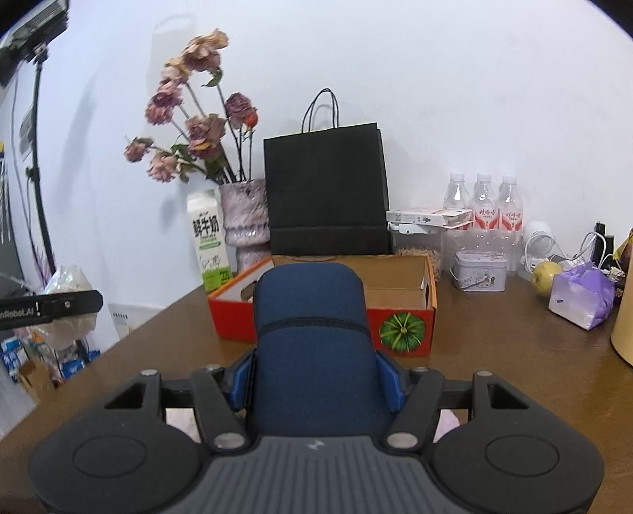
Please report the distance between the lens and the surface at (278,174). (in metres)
0.59 m

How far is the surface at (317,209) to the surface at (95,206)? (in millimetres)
1013 mm

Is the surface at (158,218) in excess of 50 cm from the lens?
yes

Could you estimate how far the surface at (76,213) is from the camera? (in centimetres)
100 cm

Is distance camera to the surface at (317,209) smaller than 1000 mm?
yes

